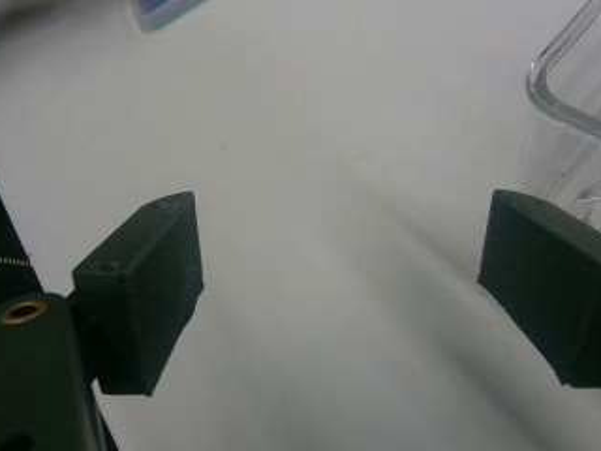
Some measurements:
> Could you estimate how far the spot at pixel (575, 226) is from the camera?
About 3.0 in.
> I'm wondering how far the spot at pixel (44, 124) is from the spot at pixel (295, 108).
About 6.9 in.
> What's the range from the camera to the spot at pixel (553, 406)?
About 4.6 in.
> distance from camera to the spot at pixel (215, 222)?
About 7.3 in.
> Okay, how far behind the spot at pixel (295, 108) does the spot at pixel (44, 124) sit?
About 2.6 in.
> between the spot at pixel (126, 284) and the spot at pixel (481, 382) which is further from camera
The spot at pixel (481, 382).
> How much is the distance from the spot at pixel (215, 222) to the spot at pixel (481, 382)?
About 4.9 in.
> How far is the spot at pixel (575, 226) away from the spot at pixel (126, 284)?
About 3.3 in.
